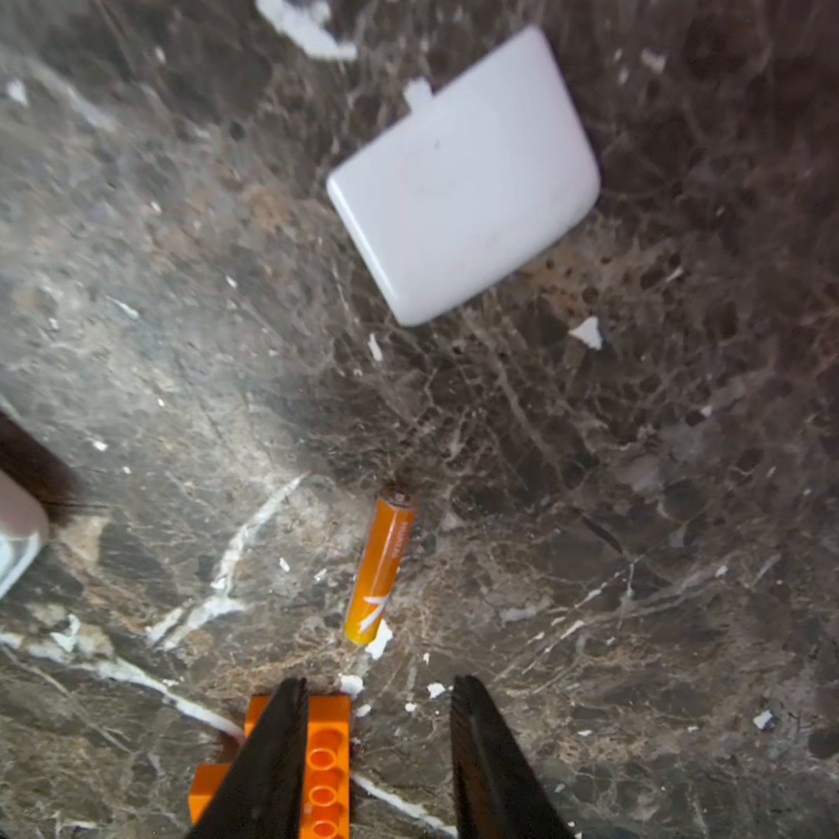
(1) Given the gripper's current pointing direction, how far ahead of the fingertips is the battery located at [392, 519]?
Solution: 0.035 meters
